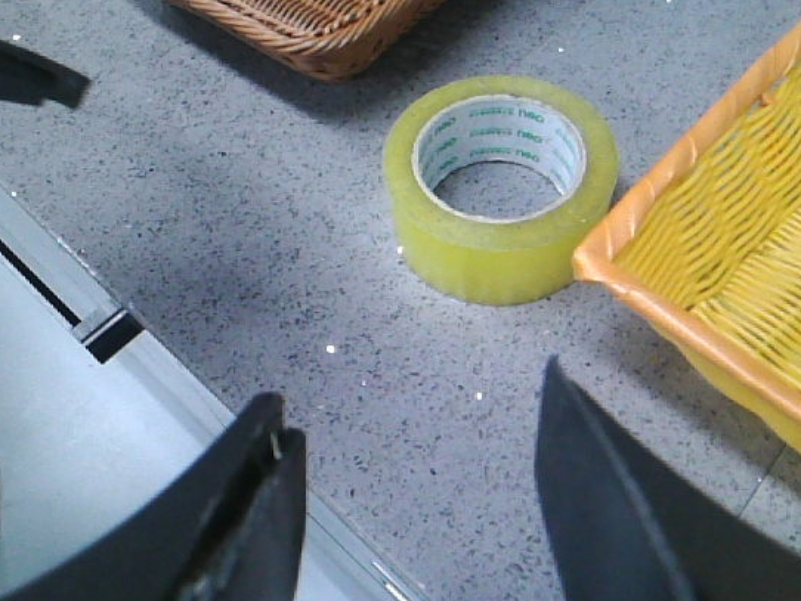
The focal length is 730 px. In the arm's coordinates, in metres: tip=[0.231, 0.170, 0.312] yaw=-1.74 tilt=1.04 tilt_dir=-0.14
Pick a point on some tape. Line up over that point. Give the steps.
Tape: pixel (526, 121)
Spot straight below the gripper: below the picture
Offset right in the picture ≈ 0.052 m
Offset up in the picture ≈ 0.237 m
Picture right, in the arm's axes = (cos(yaw), sin(yaw)) = (cos(-1.74), sin(-1.74)) = (-0.168, -0.986)
Picture up, in the arm's axes = (-sin(yaw), cos(yaw)) = (0.986, -0.168)
Move = offset right × picture right + offset up × picture up = 0.052 × (-0.168, -0.986) + 0.237 × (0.986, -0.168) = (0.225, -0.091) m
New position = tip + move = (0.231, 0.170) + (0.225, -0.091) = (0.456, 0.079) m
Length of the move = √(0.225² + (-0.091)²) = 0.243 m
Lined up before moving (within 0.02 m)? 0.243 ≥ 0.02, so no
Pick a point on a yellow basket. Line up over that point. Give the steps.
Yellow basket: pixel (742, 247)
Spot straight below the gripper: below the picture
Offset right in the picture ≈ 0.141 m
Offset up in the picture ≈ 0.159 m
Picture right, in the arm's axes = (cos(yaw), sin(yaw)) = (cos(-1.74), sin(-1.74)) = (-0.168, -0.986)
Picture up, in the arm's axes = (-sin(yaw), cos(yaw)) = (0.986, -0.168)
Move = offset right × picture right + offset up × picture up = 0.141 × (-0.168, -0.986) + 0.159 × (0.986, -0.168) = (0.133, -0.166) m
New position = tip + move = (0.231, 0.170) + (0.133, -0.166) = (0.364, 0.004) m
Length of the move = √(0.133² + (-0.166)²) = 0.213 m
Lined up before moving (within 0.02 m)? 0.213 ≥ 0.02, so no
